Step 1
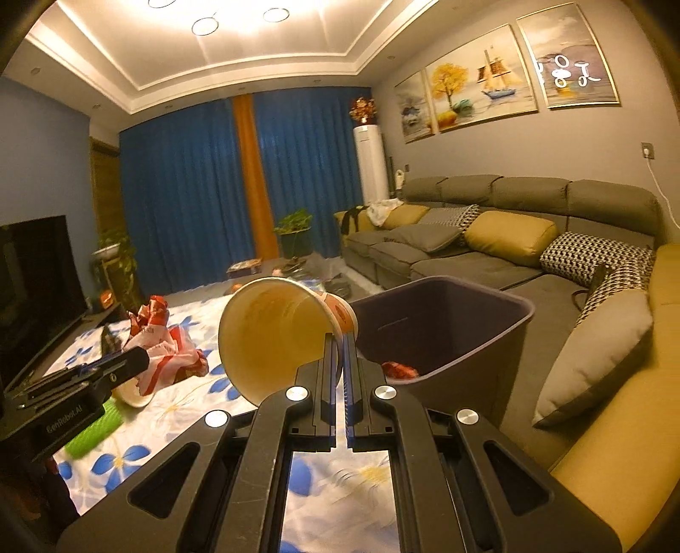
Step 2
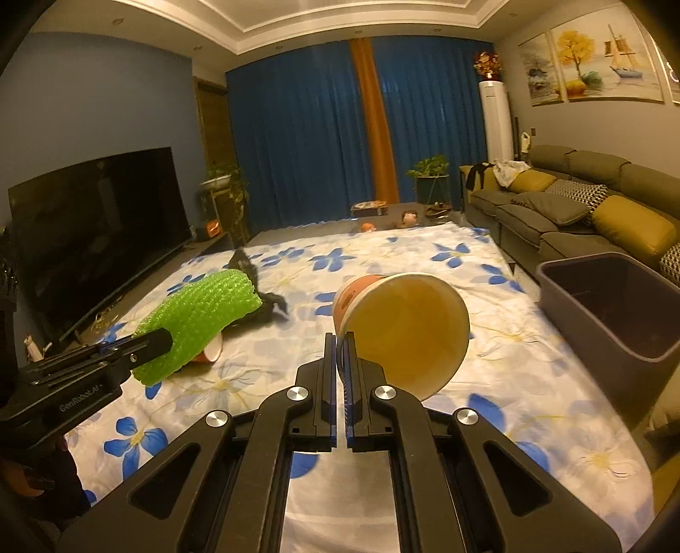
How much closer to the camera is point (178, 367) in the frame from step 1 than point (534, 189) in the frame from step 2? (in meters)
1.53 metres
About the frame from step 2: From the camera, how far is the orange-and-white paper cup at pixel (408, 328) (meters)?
Approximately 0.15 metres
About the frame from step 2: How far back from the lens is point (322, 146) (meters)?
Approximately 2.98 metres
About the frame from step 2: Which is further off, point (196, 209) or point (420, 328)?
Point (196, 209)
